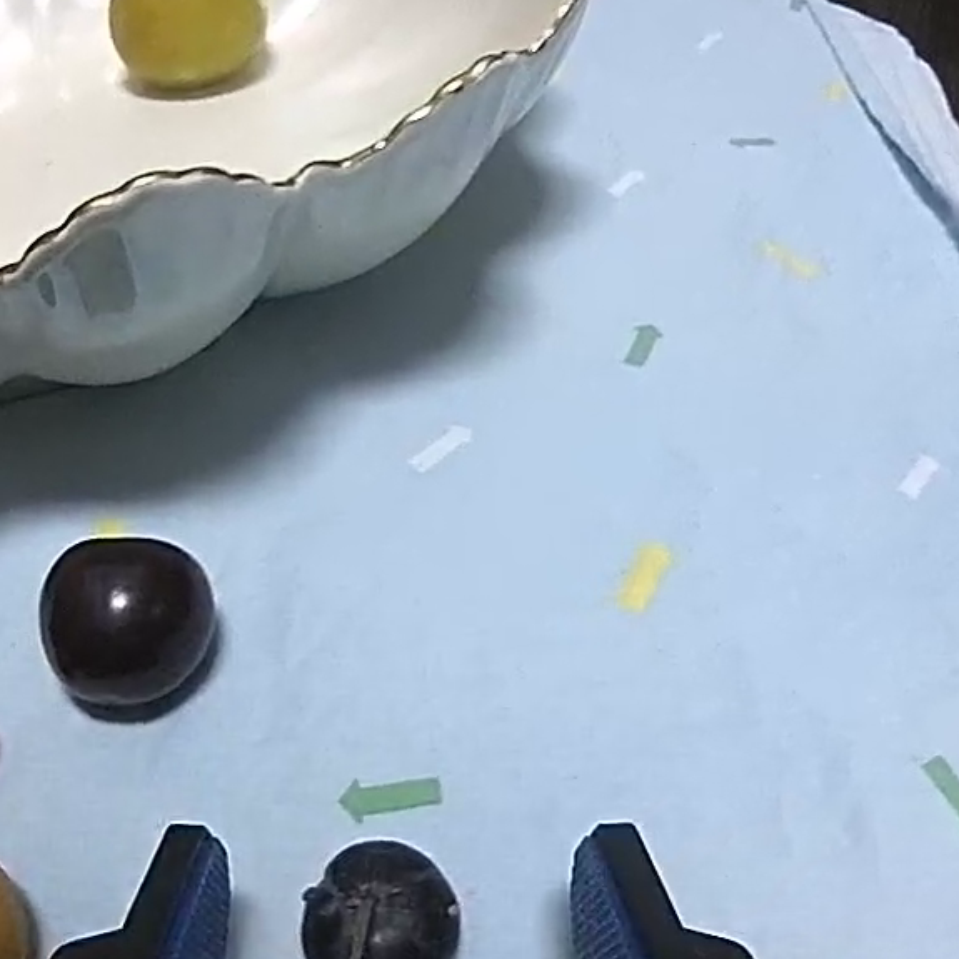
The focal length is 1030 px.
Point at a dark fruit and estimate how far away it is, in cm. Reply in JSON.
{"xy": [381, 919], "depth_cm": 12.5}
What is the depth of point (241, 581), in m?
0.174
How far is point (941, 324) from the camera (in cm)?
21.6
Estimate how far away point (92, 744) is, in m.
0.154
